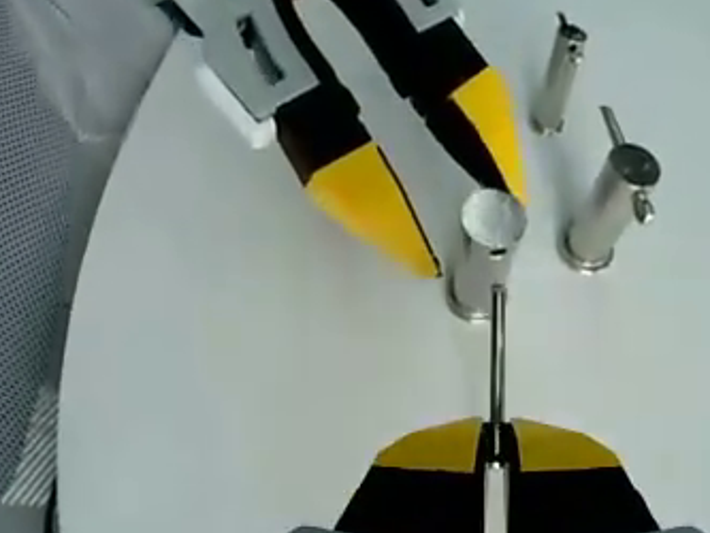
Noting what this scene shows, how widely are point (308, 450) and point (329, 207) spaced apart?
95 mm

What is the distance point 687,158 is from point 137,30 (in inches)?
14.62

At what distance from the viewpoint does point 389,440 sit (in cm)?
16.2

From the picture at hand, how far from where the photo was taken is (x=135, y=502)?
0.164 m

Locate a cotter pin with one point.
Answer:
(499,359)

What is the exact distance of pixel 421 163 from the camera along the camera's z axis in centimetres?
21.2

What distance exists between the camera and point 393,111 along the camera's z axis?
0.229m

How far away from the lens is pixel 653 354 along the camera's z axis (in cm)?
15.6

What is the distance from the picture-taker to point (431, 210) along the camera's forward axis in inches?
7.90

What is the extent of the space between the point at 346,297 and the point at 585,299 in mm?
100

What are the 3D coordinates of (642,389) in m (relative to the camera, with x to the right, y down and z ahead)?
(0.112, 0.053, 0.151)

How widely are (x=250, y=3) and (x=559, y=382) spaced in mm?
173

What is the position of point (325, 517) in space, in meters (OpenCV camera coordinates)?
(-0.017, 0.094, 0.153)

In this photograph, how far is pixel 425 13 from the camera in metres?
0.132

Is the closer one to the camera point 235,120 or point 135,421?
point 235,120

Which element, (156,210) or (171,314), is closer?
(171,314)

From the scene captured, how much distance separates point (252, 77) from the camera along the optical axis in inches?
4.78

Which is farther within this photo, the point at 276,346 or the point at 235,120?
the point at 276,346
